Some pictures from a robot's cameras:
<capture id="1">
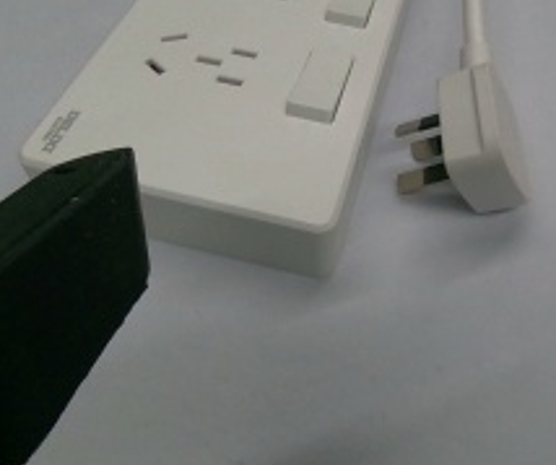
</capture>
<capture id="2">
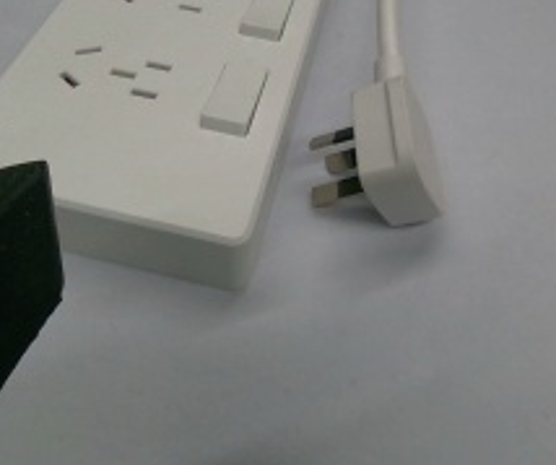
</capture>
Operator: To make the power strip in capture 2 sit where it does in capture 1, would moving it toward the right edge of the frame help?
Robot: yes
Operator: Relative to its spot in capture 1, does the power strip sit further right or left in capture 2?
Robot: left
